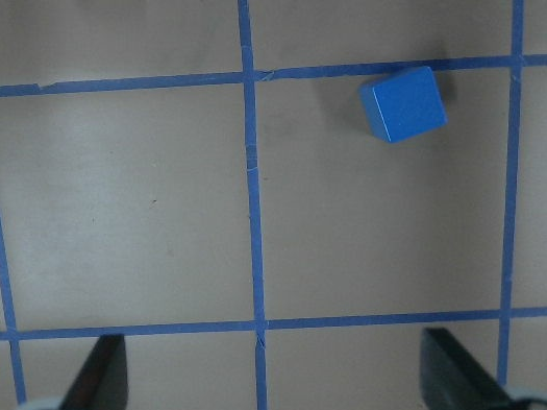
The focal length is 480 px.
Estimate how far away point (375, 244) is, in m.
0.457
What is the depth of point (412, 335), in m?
0.472
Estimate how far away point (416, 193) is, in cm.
44.8
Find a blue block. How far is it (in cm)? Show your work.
Pixel: (402, 103)
Endpoints: (366, 117), (439, 93)
Size in the image = sqrt((439 - 366)^2 + (117 - 93)^2) = 77 px
True size ≈ 6.3 cm
Depth = focal length * true size / size in the image = 480 * 6.3 / 77 = 39.3 cm
